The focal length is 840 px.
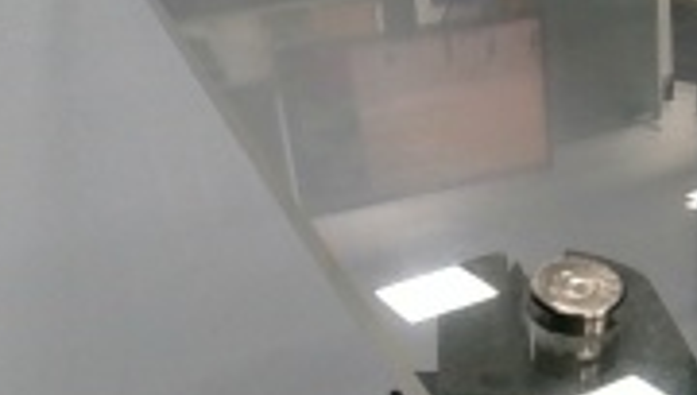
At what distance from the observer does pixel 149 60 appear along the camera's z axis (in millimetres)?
203

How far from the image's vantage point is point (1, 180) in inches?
6.83

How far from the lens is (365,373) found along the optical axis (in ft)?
0.46

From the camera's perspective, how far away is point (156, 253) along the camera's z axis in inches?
6.29

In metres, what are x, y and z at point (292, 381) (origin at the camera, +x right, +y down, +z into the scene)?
(-0.009, 0.031, 0.139)

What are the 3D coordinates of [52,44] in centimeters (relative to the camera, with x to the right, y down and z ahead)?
(-6.6, -3.4, 20.6)

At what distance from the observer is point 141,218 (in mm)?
166

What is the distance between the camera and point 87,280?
0.15m

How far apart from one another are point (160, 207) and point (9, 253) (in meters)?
0.03

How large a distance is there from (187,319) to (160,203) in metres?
0.03

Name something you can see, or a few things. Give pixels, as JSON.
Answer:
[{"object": "round silver cap", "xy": [578, 300]}]

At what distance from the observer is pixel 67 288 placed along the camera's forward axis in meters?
0.15

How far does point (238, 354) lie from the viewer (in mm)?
143
